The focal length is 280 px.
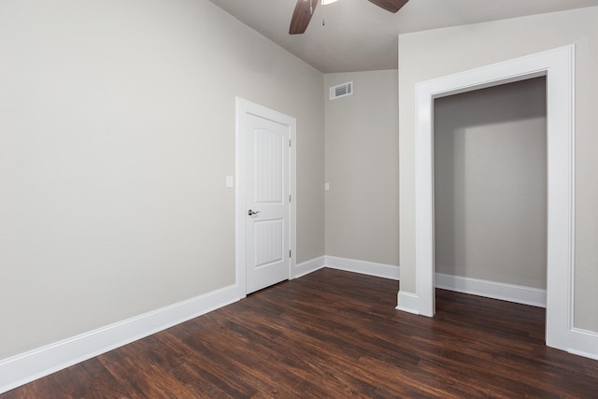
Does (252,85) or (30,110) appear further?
(252,85)

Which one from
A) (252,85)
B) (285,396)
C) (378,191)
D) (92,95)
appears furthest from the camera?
(378,191)

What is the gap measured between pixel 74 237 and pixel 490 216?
3.92 metres

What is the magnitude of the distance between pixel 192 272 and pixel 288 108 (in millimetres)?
2327

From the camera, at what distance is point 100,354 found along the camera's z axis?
2.04m

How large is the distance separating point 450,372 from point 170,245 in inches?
91.9

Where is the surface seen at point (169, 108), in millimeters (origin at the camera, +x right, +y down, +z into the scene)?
(-1135, -795, 2471)

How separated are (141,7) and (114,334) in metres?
2.58

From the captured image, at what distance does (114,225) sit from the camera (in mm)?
2146

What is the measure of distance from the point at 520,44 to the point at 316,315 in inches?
114

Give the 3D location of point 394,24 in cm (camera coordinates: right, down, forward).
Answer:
(93, -169, 273)

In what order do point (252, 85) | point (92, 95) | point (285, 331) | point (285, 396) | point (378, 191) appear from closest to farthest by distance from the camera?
point (285, 396)
point (92, 95)
point (285, 331)
point (252, 85)
point (378, 191)

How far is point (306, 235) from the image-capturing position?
161 inches

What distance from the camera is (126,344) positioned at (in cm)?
217

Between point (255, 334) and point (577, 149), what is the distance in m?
2.83

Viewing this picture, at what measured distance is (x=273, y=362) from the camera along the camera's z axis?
1950 mm

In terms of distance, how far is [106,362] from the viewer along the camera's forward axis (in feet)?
6.40

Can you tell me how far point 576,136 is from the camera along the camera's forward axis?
6.76 ft

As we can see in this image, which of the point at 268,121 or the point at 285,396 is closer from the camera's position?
the point at 285,396

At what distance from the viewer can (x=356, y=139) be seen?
4160 mm

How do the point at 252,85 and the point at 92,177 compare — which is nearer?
the point at 92,177

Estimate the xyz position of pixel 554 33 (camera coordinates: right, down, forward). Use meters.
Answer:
(1.95, -1.27, 2.15)

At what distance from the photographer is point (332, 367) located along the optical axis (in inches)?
74.0
